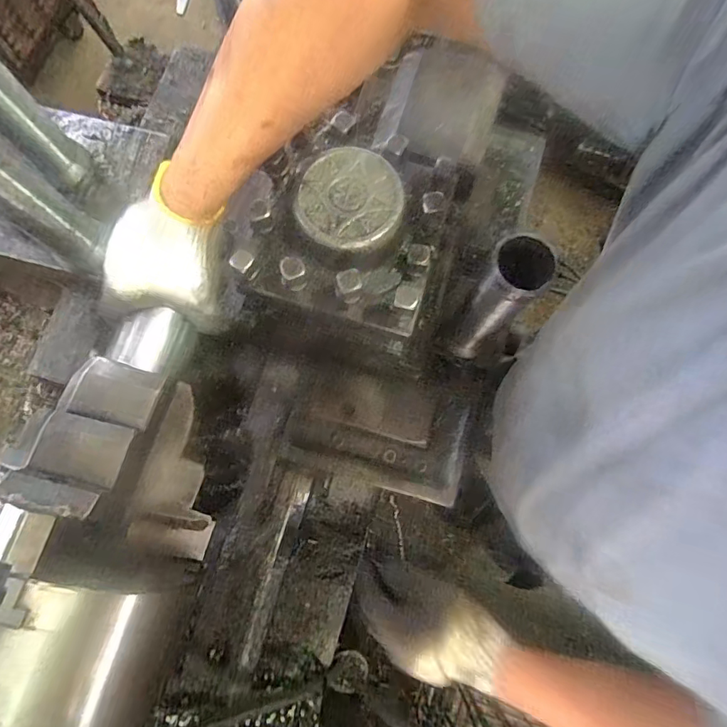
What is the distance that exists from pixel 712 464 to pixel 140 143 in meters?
0.59

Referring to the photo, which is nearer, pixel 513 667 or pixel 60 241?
pixel 513 667

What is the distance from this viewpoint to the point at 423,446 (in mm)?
540

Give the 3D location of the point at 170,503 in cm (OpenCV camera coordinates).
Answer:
(-16.1, 11.7, 40.0)

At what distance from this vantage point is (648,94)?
0.22 m

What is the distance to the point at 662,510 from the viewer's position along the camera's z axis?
0.26 meters

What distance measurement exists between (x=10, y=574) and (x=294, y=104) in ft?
1.08

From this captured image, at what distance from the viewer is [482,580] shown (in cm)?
69.1

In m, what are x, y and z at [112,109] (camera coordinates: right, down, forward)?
(-0.333, -0.336, 0.637)

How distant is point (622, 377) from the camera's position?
0.28 m

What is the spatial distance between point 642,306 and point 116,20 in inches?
78.11

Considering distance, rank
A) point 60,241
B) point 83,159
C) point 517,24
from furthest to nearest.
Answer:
point 83,159, point 60,241, point 517,24

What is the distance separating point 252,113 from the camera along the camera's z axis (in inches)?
11.74

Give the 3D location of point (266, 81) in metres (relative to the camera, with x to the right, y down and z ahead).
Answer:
(-0.058, -0.168, 0.286)

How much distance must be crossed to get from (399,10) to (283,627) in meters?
0.61

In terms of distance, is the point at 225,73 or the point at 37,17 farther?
the point at 37,17

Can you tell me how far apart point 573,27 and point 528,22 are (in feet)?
0.07

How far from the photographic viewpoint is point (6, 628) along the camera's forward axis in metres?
0.28

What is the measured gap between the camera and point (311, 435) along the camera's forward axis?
53.8 centimetres

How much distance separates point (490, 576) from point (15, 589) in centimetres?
59.0

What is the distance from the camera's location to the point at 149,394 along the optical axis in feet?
1.25

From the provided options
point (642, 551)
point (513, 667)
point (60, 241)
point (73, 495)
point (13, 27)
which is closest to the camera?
point (642, 551)

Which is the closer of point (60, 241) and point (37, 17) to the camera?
point (60, 241)
